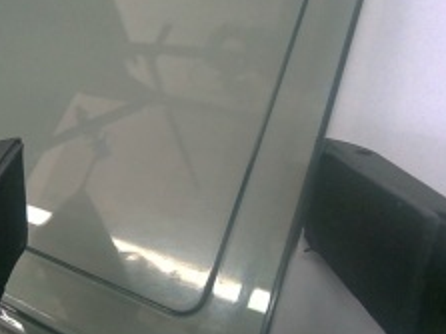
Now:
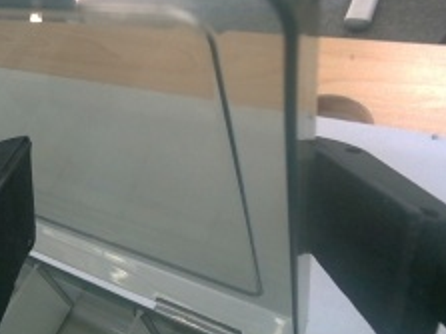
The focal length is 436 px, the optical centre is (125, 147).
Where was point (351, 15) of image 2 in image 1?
out of view
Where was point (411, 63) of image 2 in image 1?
out of view
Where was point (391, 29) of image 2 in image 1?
out of view
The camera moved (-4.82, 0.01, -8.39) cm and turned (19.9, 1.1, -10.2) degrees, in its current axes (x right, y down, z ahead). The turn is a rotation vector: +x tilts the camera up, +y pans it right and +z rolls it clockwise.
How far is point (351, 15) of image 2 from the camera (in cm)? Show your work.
In image 1: out of view, so can't triangulate
Depth ≈ 126.6 cm
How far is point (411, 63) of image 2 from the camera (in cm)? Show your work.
In image 1: out of view, so can't triangulate
Depth ≈ 27.6 cm
